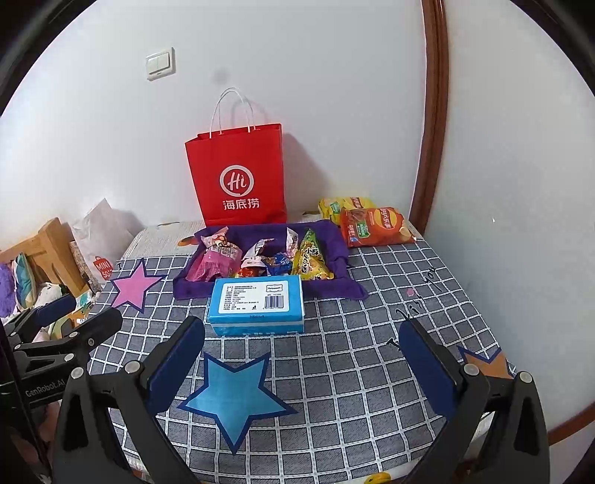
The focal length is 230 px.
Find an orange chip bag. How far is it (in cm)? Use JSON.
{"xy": [376, 227], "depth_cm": 55.0}
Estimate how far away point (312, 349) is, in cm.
35.0
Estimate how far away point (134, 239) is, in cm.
61.2
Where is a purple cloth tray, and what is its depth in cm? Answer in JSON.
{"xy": [331, 238], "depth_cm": 53.8}
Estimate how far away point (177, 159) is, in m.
0.562
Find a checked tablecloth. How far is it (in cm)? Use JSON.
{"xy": [353, 372], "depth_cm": 31.1}
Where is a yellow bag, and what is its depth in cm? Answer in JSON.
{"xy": [344, 204], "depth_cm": 62.3}
